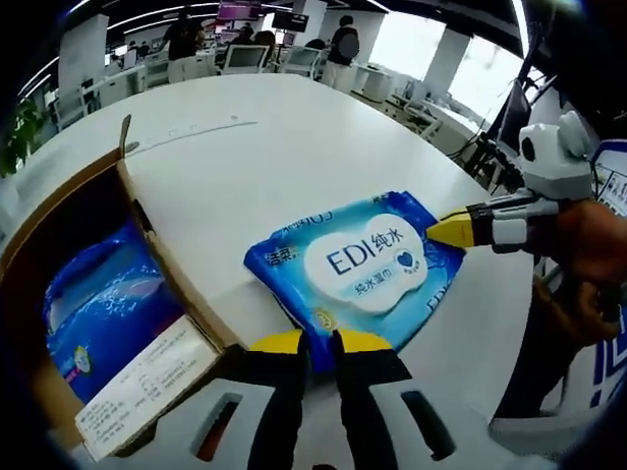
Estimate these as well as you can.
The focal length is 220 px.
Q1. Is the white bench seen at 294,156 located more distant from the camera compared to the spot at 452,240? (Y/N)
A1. Y

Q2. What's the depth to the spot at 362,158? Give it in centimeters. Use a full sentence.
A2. The distance from the camera to the spot at 362,158 is 33.7 cm.

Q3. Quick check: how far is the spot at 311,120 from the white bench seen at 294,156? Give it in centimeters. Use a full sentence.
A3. The distance of the spot at 311,120 from the white bench seen at 294,156 is about 16.7 cm.

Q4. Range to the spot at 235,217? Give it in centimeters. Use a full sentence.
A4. In camera coordinates, the spot at 235,217 has a depth of 20.6 cm.

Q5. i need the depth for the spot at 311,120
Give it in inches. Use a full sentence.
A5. The distance from the camera to the spot at 311,120 is 16.0 in.

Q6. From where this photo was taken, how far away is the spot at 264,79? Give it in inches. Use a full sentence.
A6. The range from the camera to the spot at 264,79 is 25.2 in.

